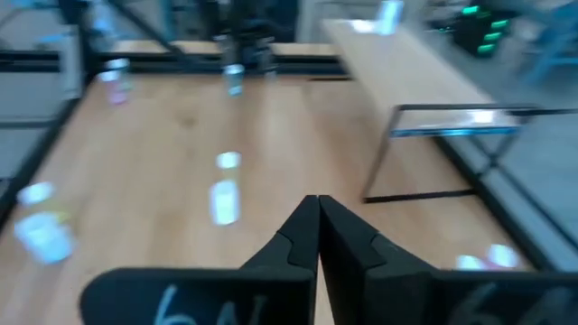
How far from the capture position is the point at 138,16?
613mm

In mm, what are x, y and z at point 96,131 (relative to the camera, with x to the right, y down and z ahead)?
(-359, -53, 535)

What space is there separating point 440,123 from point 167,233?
1.320ft

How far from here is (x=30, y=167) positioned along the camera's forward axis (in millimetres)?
457

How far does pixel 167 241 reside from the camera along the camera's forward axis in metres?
0.389

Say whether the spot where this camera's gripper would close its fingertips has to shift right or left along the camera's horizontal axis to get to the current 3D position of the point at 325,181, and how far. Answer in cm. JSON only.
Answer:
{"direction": "right", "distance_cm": 5.4}

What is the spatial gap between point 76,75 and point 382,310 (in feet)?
2.468

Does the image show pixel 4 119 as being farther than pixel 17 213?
Yes

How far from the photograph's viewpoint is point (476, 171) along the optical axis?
517 millimetres

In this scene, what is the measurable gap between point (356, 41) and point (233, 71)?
10.80 inches

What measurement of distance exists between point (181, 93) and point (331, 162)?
0.376m

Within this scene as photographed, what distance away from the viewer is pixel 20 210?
1.324 ft

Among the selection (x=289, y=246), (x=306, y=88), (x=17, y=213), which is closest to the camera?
(x=289, y=246)

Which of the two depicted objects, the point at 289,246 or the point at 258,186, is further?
the point at 258,186

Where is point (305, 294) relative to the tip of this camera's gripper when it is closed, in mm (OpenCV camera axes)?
(-8, -3, -76)

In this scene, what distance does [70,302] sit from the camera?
32.3cm

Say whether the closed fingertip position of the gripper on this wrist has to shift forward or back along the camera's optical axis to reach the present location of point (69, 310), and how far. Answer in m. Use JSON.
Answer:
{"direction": "forward", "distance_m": 0.209}

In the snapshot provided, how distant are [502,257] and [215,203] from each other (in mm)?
369

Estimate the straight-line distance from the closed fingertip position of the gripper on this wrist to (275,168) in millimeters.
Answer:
400

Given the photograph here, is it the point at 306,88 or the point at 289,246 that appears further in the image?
the point at 306,88

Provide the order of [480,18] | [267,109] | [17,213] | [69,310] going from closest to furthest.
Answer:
[69,310] < [17,213] < [267,109] < [480,18]

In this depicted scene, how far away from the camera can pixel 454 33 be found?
352.4 centimetres

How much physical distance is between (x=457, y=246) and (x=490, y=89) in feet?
9.747

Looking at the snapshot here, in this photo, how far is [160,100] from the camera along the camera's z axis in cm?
62.3

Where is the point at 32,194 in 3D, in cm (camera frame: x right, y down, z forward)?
(-31.6, 4.4, 35.1)

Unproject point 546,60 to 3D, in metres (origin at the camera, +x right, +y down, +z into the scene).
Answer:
(2.570, -0.985, 2.818)

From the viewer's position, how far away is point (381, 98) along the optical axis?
423 mm
